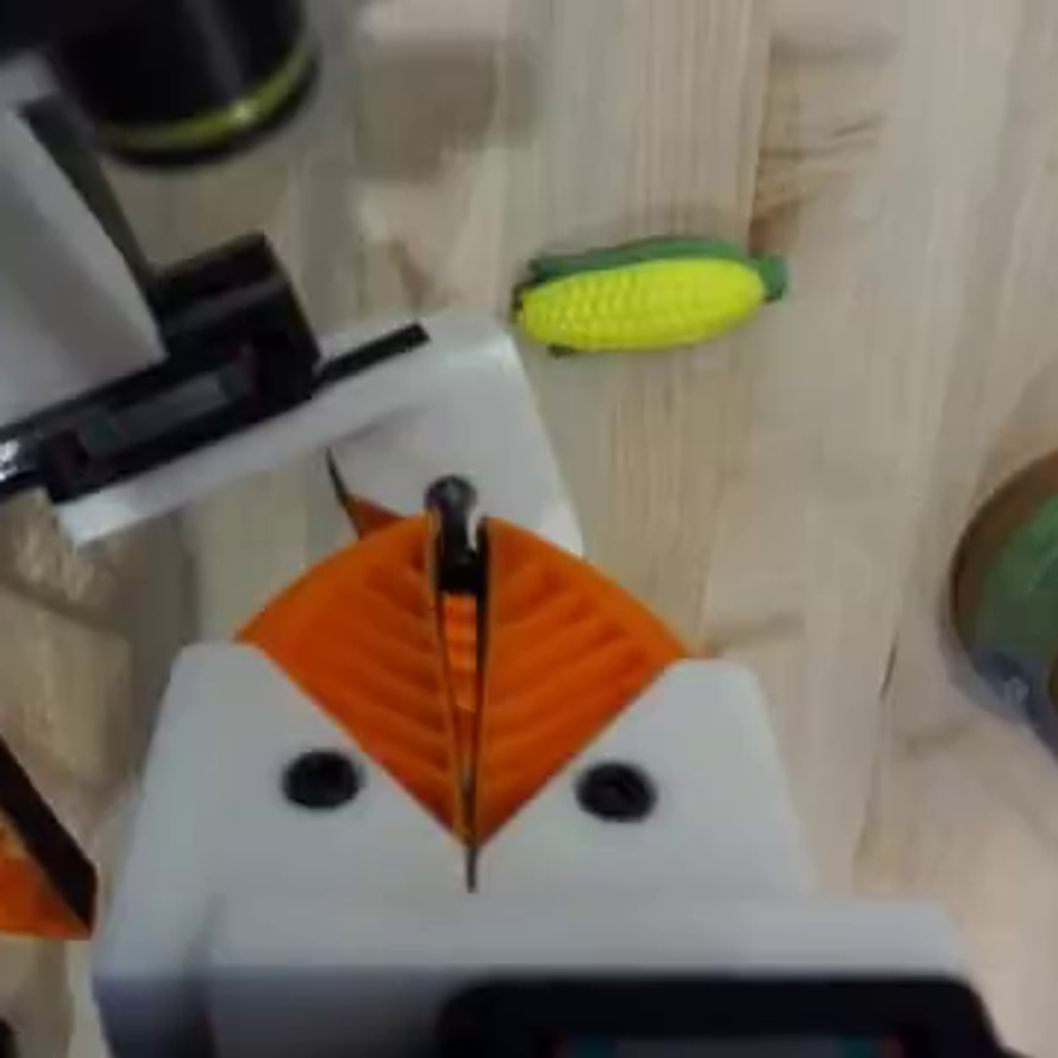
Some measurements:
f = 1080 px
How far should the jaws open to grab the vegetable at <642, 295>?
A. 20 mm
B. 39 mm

B. 39 mm

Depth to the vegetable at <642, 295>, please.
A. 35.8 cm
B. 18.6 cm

A. 35.8 cm

